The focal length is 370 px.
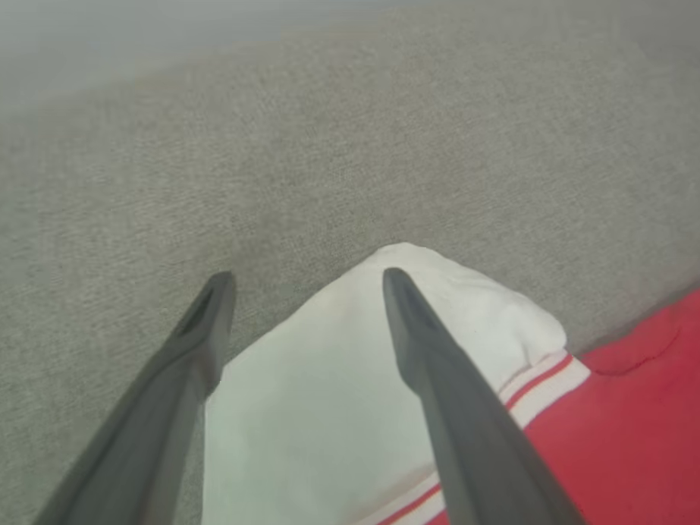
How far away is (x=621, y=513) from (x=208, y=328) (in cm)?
19.4

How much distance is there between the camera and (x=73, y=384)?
14.4cm

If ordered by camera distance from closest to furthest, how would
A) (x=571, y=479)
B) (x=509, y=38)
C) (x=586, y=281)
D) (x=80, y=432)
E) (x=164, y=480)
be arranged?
(x=164, y=480)
(x=80, y=432)
(x=571, y=479)
(x=586, y=281)
(x=509, y=38)

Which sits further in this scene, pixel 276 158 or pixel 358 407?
pixel 276 158

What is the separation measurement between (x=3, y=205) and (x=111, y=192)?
52 millimetres

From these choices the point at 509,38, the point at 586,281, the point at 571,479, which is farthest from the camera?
the point at 509,38

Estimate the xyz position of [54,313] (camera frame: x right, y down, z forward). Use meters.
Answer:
(-0.128, 0.022, 0.150)

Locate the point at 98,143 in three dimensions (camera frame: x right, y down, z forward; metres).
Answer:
(-0.128, -0.061, 0.178)

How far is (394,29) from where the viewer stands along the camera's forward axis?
224 millimetres

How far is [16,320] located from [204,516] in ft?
0.374

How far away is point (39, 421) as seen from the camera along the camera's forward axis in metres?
0.139

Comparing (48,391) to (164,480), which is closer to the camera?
(164,480)

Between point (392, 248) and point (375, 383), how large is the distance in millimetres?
60

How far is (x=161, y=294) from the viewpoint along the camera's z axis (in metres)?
0.158

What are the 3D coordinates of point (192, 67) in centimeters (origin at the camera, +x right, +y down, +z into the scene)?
(-8.9, -11.0, 20.0)

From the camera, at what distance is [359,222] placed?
0.180m

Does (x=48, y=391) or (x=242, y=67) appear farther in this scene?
(x=242, y=67)

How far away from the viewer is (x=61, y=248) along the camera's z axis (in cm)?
15.8

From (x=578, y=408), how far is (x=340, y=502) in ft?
0.367

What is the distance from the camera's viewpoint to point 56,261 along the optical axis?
157 millimetres

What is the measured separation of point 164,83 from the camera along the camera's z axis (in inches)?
7.64

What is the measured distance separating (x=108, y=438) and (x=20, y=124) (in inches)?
7.95

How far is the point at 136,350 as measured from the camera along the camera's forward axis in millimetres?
151
